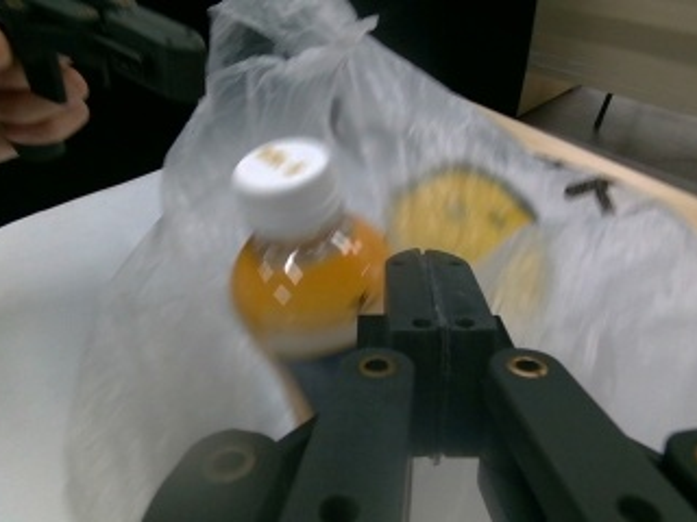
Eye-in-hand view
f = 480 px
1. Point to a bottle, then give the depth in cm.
(295, 279), 14.6 cm
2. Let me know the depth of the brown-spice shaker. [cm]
can't see any brown-spice shaker
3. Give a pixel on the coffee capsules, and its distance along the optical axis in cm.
not found
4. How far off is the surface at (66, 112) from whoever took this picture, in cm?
26.5
